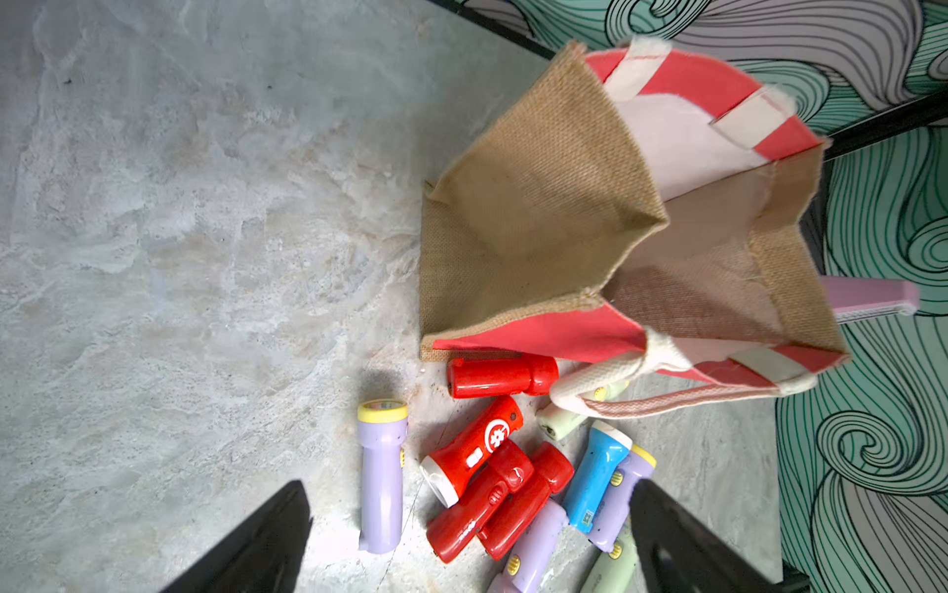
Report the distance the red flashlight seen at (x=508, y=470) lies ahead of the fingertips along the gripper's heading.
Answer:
16.5 cm
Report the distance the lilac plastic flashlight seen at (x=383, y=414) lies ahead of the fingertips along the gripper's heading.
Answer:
15.5 cm
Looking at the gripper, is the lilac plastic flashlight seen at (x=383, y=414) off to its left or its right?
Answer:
Left
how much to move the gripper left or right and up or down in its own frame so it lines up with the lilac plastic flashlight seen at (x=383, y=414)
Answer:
7.3 cm to the left and 12.5 cm down
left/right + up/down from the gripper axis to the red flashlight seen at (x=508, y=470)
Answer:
4.2 cm to the right and 20.5 cm down
